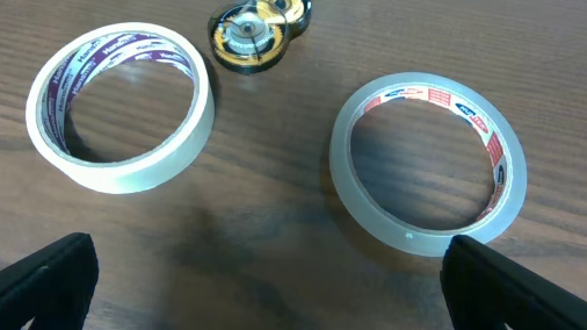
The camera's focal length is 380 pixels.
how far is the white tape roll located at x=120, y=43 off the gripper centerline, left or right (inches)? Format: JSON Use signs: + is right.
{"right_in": -3.2}
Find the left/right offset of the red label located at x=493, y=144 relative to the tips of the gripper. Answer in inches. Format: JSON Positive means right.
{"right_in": 4.6}
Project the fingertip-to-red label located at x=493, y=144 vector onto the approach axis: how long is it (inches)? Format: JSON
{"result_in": 3.8}
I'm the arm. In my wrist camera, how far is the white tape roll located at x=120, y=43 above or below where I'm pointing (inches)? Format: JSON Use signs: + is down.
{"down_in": -0.7}
